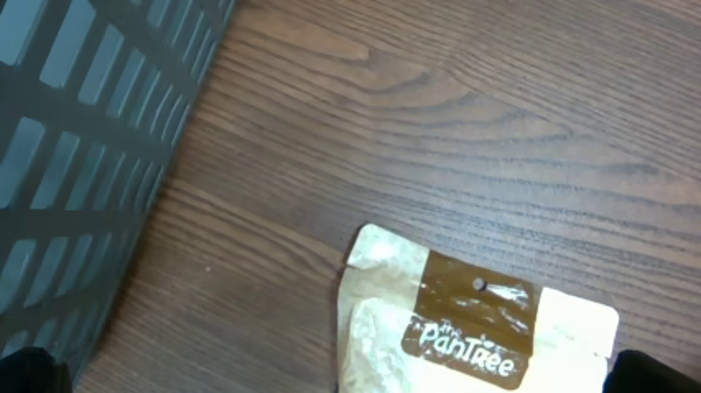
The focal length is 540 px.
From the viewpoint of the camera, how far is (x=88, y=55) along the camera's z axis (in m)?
0.158

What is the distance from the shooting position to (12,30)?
12.0 cm

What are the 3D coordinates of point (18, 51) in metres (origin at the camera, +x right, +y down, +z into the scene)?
(-0.081, -0.035, 0.125)

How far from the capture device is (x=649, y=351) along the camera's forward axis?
0.327 m

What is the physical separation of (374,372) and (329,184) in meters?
0.112

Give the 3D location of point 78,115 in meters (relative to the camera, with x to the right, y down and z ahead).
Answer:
(-0.088, -0.026, 0.166)

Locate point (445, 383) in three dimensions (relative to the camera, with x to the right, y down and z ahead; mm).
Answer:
(53, 106, 307)

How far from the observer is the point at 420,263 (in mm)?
322

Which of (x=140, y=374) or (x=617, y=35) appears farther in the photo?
(x=617, y=35)

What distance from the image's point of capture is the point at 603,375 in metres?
0.313

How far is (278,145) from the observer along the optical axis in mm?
330

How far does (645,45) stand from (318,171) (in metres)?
0.218

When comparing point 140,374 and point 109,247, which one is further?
point 140,374

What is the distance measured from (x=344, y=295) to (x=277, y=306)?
0.143 ft

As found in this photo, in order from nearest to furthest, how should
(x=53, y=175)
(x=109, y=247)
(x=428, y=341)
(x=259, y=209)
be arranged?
(x=53, y=175) < (x=109, y=247) < (x=428, y=341) < (x=259, y=209)

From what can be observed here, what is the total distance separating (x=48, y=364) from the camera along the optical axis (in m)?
0.085

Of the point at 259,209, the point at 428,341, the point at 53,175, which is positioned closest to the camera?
the point at 53,175

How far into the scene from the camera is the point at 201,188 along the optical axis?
1.074 ft

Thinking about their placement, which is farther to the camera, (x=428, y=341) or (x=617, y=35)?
(x=617, y=35)

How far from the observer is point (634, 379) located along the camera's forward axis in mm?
84

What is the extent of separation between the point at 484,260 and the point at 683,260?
0.390 feet

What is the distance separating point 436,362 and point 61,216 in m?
0.214

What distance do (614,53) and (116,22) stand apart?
0.297 metres
